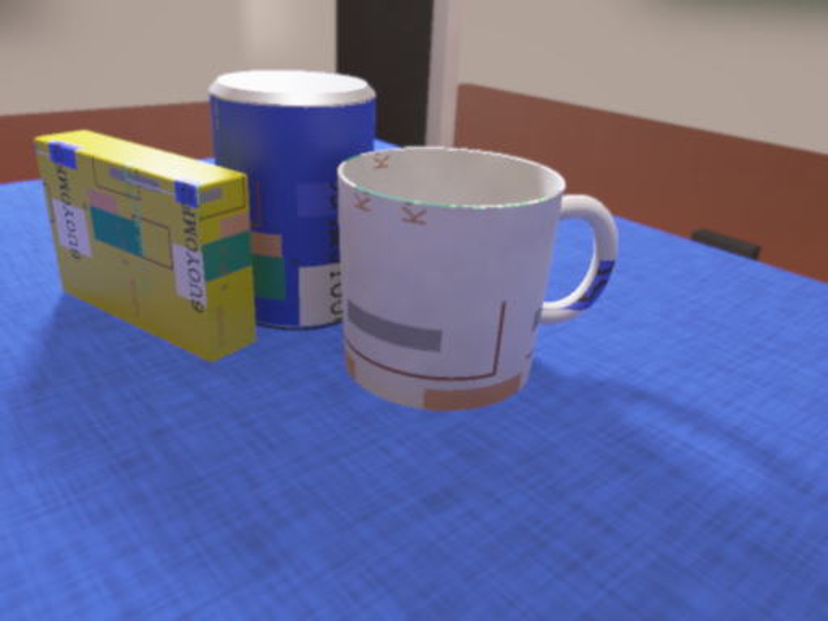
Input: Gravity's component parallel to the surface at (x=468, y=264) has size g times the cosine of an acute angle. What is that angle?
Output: 2°
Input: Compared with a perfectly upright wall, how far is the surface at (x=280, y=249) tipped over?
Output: 0°
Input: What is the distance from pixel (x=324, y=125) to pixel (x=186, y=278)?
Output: 0.086 m
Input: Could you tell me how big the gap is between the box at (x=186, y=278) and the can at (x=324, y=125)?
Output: 0.008 m
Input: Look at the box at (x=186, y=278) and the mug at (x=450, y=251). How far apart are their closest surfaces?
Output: 0.039 m
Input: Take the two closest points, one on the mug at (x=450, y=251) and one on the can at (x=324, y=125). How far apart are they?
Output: 0.007 m
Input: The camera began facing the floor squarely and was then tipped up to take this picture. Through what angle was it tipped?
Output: 64°
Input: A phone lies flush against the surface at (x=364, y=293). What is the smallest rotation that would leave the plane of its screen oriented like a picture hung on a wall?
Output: 2°
